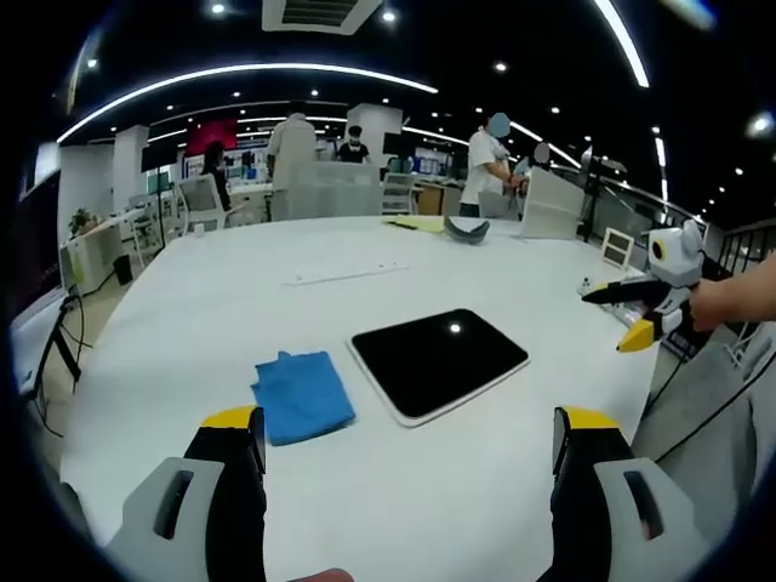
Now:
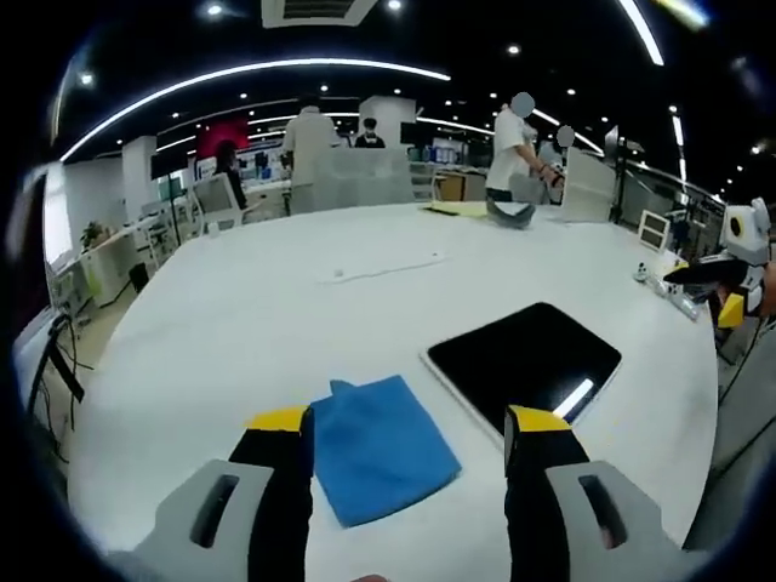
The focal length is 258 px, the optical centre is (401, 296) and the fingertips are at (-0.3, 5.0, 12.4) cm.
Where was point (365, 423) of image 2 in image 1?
[295, 380]
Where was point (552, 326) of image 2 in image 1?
[467, 328]
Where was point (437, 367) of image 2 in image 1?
[356, 351]
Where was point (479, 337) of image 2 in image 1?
[397, 331]
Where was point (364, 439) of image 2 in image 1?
[293, 390]
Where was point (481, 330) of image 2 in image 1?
[401, 326]
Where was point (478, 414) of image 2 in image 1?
[378, 384]
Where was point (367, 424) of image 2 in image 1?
[297, 381]
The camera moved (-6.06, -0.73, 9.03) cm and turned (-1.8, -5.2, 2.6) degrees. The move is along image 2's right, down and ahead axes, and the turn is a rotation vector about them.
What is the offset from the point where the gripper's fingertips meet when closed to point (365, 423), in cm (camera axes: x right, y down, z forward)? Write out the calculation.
In image 1: (295, 380)
Lens distortion: small
Without the rotation = (295, 380) rotated by (1.8, 5.2, -2.6) degrees = (326, 373)
Shift in y = 373 − 423 = -50 px
Pixels from centre = 373 − 296 = 77 px
Depth = (focal length × move down − pixels from centre × move ahead) / shift = (258 × (-0.73) − 77 × 9.03) / (-50) = (-188.34 − 695.31) / (-50) = -883.65 / (-50) = 17.7 cm
Right of the camera ≈ -2.7 cm
Down from the camera ≈ 9.6 cm
From the fingertips = (right, down, depth) − fingertips = (-2.7, 9.6, 17.7) − (-0.3, 5.0, 12.4) = (-2.4, 4.6, 5.3) cm
Would closing now pinch that exact spot? no
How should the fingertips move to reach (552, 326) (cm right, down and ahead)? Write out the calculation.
In image 1: (467, 328)
Lens distortion: too large to triangulate
Depth by eye ≈ 29.9 cm
Right of the camera ≈ 20.1 cm
Down from the camera ≈ 4.0 cm
From the fingertips = (right, down, depth) − fingertips = (20.1, 4.0, 29.9) − (-0.3, 5.0, 12.4) = (20.4, -1.0, 17.5) cm
Would closing now pinch that exact spot? no
